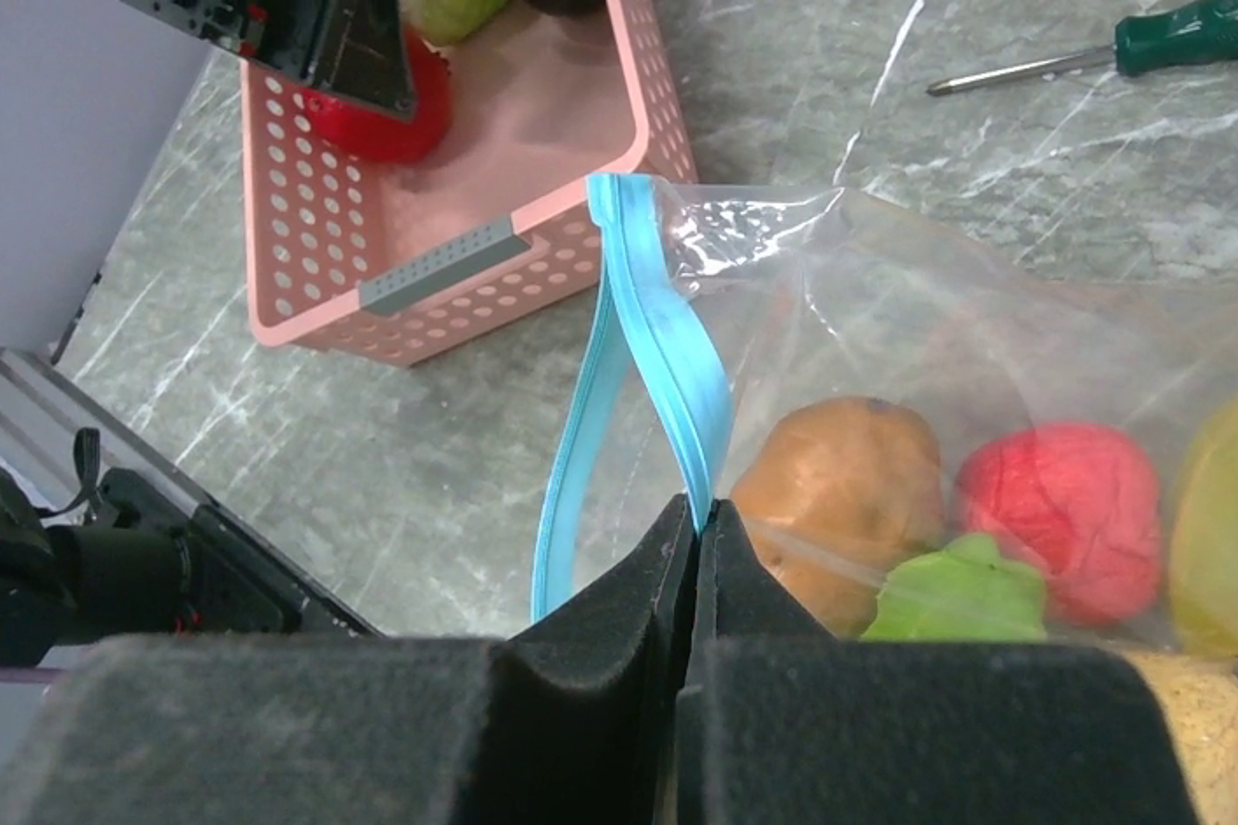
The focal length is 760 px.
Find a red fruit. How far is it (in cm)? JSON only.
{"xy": [1055, 486], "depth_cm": 23.0}
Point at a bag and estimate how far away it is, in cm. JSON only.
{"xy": [1133, 468], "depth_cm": 23.0}
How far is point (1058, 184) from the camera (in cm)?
30.4
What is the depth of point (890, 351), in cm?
30.9
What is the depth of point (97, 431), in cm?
49.1
